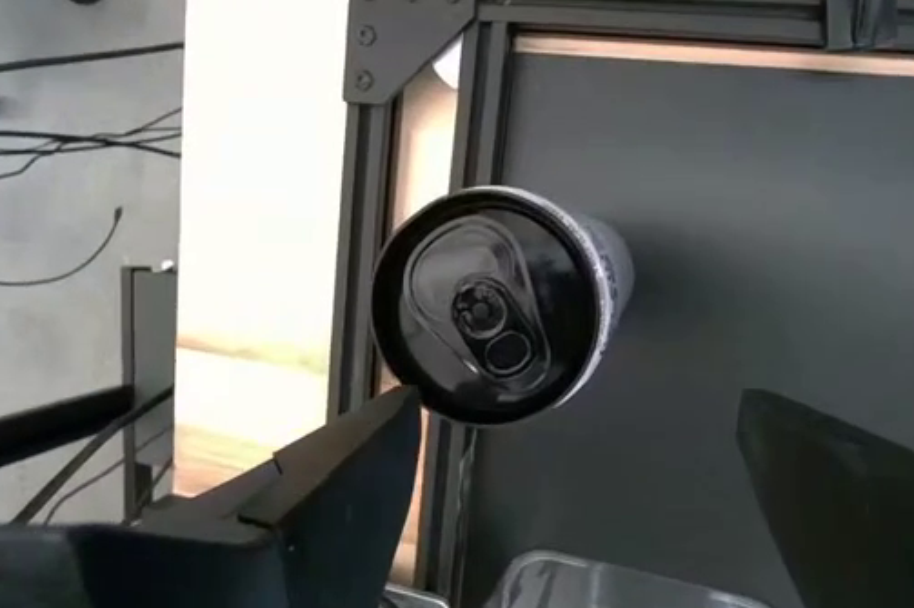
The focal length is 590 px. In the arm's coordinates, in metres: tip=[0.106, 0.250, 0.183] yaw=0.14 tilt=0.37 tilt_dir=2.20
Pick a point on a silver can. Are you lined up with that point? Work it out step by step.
Silver can: at (491, 309)
Where the gripper would land: (615, 345)
Offset right in the picture ~ -0.021 m
Offset up in the picture ~ 0.020 m
Picture right, in the arm's axes = (cos(yaw), sin(yaw)) = (cos(0.14), sin(0.14)) = (0.990, 0.140)
Picture up, in the arm's axes = (-sin(yaw), cos(yaw)) = (-0.140, 0.990)
Move = offset right * picture right + offset up * picture up = -0.021 * (0.990, 0.140) + 0.020 * (-0.140, 0.990) = (-0.024, 0.017) m
Target = tip + move = (0.106, 0.250) + (-0.024, 0.017) = (0.082, 0.267) m
Length of the move = sqrt((-0.024)**2 + 0.017**2) = 0.029 m
Lined up (within 0.02 m)? 0.029 >= 0.02, so no
